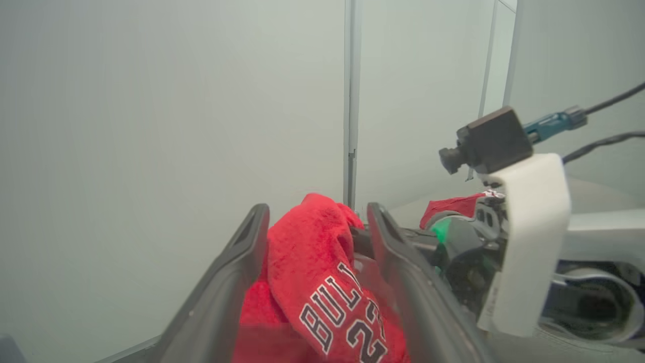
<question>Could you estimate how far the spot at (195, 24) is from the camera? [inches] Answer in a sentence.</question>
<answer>That's 21.2 inches.</answer>
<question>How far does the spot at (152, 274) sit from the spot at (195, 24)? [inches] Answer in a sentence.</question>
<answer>I'd say 23.9 inches.</answer>
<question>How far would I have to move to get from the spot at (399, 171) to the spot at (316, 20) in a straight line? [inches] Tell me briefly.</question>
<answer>Roughly 26.7 inches.</answer>
